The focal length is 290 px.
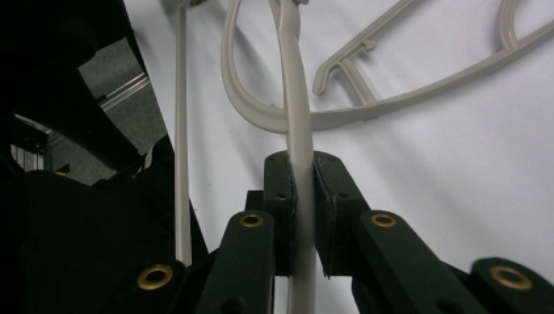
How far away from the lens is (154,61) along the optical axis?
30.9 cm

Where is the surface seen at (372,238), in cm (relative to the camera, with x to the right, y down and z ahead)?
(2.1, 1.8, 6.2)

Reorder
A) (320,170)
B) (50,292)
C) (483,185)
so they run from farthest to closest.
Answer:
(50,292), (483,185), (320,170)

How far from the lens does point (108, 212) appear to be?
0.943 ft

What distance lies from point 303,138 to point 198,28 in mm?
261

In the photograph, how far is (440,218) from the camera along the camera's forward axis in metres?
0.169

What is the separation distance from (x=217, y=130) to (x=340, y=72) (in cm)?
11.4

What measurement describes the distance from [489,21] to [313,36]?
0.136m

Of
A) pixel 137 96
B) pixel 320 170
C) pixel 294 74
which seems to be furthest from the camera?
pixel 137 96

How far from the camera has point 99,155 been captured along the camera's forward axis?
0.503m

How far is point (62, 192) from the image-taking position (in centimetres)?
28.6

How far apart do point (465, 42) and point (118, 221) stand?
343 mm

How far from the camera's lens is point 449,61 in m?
0.211

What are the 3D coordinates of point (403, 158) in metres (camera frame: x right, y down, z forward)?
(0.085, 0.001, 0.191)

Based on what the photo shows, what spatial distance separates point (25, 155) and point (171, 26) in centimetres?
142.0

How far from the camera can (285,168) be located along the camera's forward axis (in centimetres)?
9.6

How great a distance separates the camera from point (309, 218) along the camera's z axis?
0.307 ft

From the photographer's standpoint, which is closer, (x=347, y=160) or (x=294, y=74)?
(x=294, y=74)

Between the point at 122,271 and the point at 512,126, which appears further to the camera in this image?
the point at 122,271

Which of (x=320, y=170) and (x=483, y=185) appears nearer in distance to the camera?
(x=320, y=170)

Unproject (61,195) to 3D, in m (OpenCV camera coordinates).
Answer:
(-0.216, 0.038, 0.283)

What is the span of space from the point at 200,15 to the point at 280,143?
0.664ft

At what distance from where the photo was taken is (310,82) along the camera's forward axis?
0.240 meters
